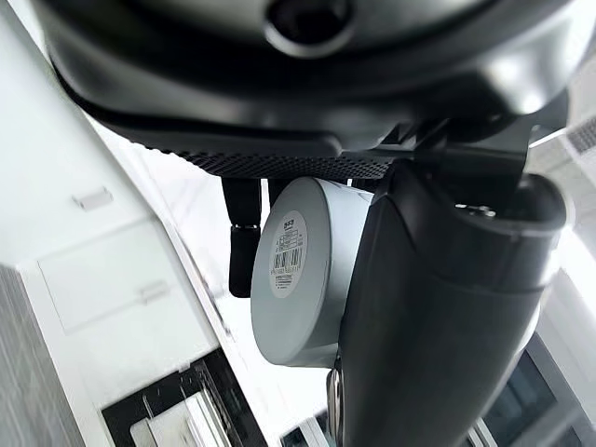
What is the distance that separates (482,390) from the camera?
6.0cm

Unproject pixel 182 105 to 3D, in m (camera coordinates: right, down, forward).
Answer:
(-0.023, -0.023, 0.050)

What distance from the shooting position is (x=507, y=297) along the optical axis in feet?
0.166

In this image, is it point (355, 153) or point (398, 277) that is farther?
point (355, 153)

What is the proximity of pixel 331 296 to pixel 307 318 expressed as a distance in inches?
0.42

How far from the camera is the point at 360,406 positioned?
71 mm

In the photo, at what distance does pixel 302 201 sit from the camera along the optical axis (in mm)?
104

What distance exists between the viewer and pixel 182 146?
6.1cm

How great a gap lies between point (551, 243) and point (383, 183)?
33 millimetres

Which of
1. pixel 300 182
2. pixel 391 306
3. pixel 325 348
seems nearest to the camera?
pixel 391 306

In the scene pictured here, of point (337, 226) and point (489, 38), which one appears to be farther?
point (337, 226)

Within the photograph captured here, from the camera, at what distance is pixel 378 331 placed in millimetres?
64

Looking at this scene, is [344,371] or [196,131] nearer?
[196,131]

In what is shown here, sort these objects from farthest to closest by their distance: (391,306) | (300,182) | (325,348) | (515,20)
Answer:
1. (300,182)
2. (325,348)
3. (391,306)
4. (515,20)

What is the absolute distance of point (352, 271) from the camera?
82 millimetres

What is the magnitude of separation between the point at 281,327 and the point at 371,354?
0.125ft

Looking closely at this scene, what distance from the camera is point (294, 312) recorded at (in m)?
0.091

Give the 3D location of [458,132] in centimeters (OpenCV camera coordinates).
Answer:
(2.7, -1.9, 5.3)

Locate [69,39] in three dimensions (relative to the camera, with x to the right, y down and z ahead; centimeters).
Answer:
(-3.7, -3.0, 4.2)

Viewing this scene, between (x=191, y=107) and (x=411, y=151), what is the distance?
0.194 feet

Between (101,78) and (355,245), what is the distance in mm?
67

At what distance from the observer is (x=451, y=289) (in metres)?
0.052

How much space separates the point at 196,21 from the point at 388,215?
47 millimetres
